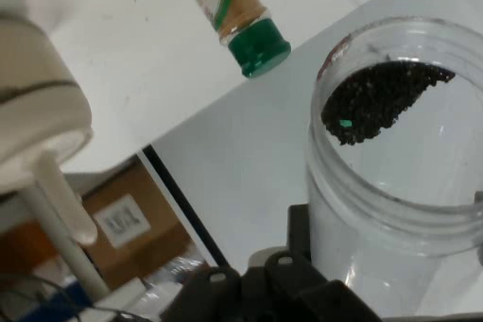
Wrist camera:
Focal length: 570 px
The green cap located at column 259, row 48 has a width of 1.2 inches.
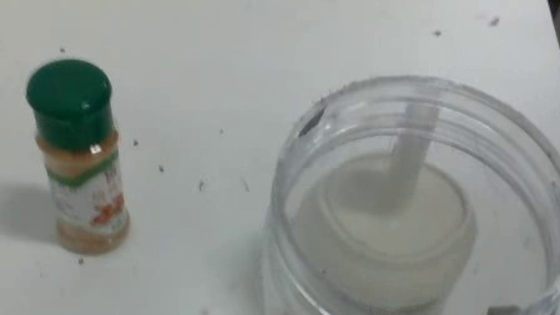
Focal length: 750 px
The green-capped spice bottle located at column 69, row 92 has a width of 1.3 inches.
